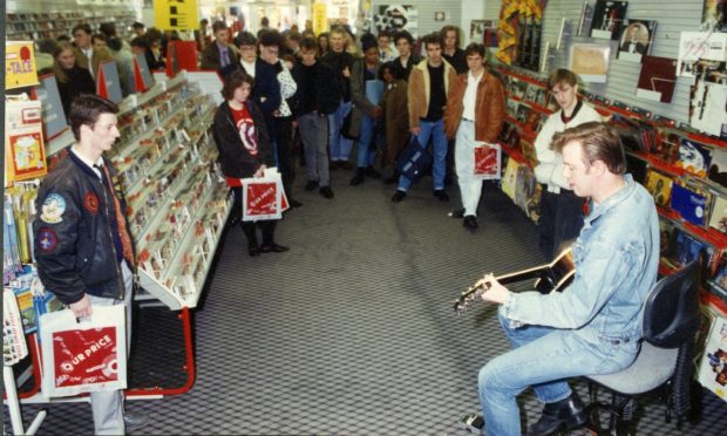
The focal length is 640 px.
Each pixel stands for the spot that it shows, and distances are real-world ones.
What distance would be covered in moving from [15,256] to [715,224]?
344cm

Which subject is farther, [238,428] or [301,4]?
[301,4]

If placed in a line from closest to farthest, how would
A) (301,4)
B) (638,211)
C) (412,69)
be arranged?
(638,211), (412,69), (301,4)

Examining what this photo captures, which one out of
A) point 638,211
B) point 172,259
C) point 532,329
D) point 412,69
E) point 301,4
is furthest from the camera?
point 301,4

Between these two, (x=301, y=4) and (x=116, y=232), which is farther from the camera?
(x=301, y=4)

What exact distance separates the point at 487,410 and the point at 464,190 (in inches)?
147

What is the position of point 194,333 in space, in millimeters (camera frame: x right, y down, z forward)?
(-1102, 751, 4180)

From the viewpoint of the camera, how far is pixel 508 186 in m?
6.76

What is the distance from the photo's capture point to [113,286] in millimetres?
2959

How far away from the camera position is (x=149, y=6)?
1869 cm

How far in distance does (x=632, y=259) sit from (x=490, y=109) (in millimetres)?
3715

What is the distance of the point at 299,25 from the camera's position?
63.7ft

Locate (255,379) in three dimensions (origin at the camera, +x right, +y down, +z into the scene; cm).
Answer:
(-62, 92, 365)

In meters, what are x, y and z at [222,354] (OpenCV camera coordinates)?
(-0.86, 0.84, 3.93)

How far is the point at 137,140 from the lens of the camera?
4.61 meters

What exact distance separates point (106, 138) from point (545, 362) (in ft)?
6.88

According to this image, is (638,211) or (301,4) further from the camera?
(301,4)

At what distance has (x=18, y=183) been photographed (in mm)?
2918

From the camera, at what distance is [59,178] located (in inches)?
105

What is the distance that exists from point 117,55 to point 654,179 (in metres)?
7.86

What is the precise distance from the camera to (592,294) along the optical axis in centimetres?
228

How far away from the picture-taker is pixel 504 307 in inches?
97.2

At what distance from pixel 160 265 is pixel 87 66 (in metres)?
5.47
